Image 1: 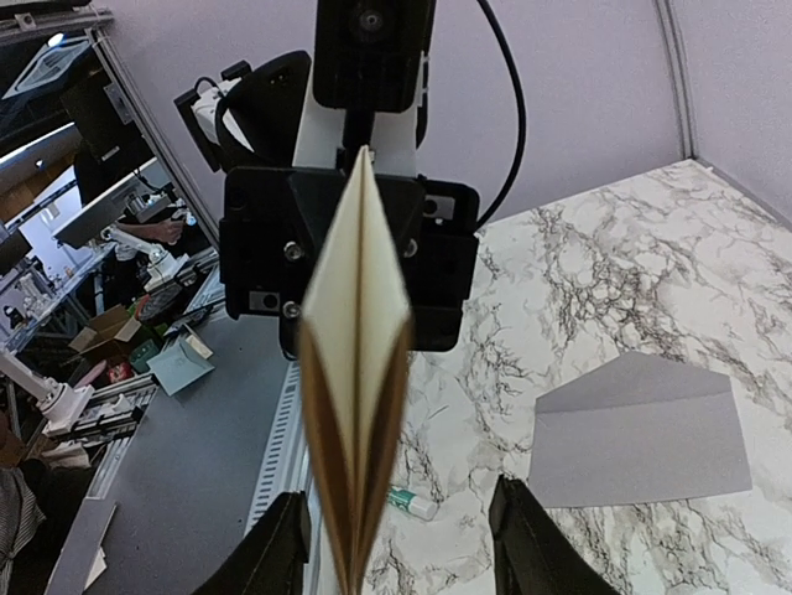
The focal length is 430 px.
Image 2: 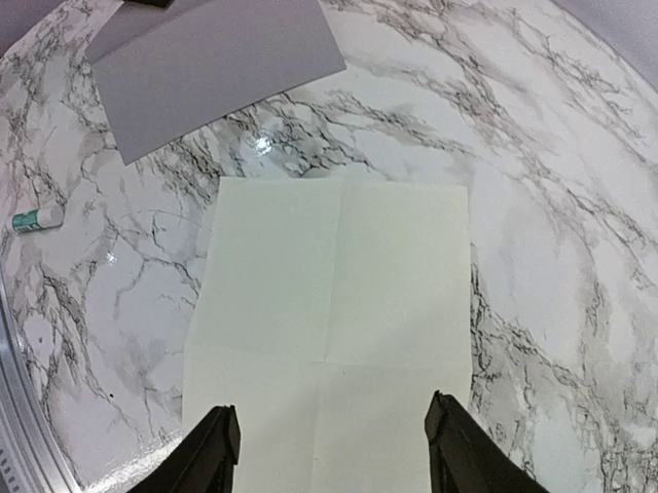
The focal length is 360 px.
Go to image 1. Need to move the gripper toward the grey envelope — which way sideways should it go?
Right
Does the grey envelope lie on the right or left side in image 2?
Left
